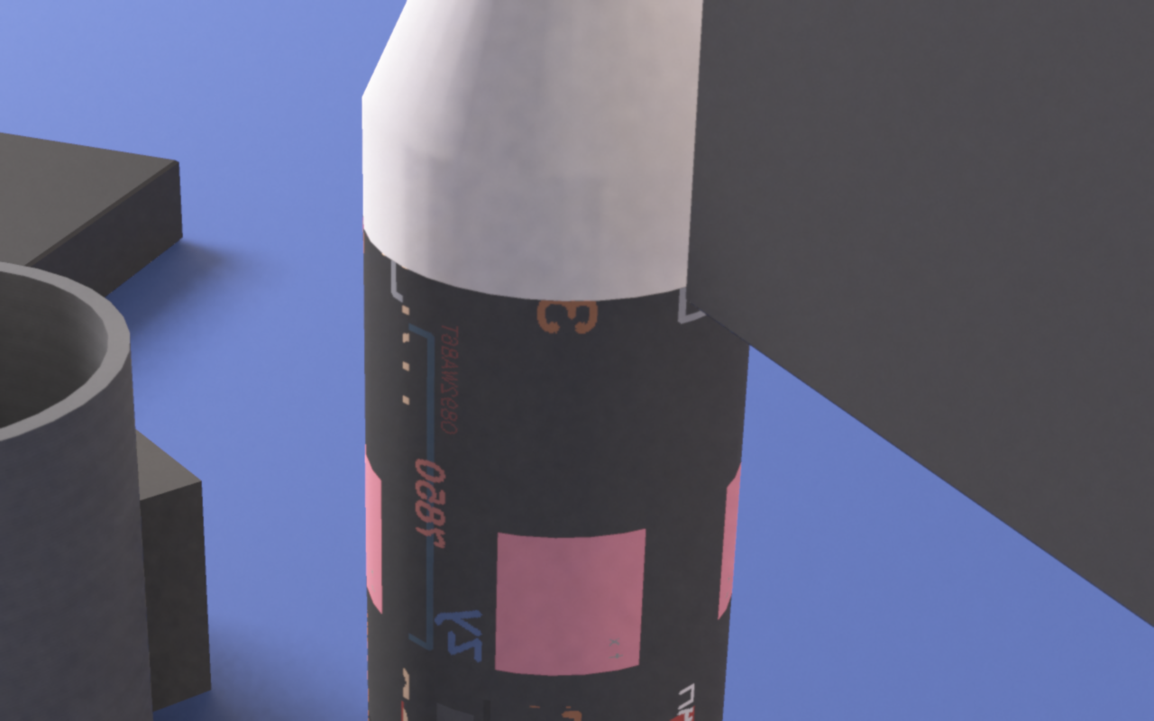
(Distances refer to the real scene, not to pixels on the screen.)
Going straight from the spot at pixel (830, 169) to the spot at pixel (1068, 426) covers 4.7 centimeters.
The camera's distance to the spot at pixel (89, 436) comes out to 30.3 centimeters.
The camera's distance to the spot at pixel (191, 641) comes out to 41.5 centimeters.
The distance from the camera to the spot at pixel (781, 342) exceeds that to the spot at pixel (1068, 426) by 4.6 centimeters.
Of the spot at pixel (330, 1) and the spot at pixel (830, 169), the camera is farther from the spot at pixel (330, 1).
